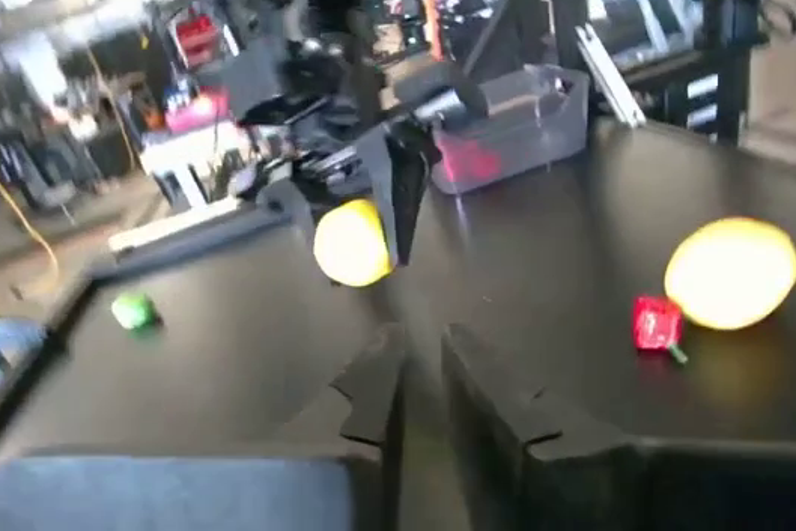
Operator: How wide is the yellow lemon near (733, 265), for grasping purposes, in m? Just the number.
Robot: 0.066
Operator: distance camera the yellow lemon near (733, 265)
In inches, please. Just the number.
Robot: 10.4
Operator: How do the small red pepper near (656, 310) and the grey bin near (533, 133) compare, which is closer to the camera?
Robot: small red pepper
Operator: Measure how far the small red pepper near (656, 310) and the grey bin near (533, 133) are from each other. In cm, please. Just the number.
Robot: 30.5
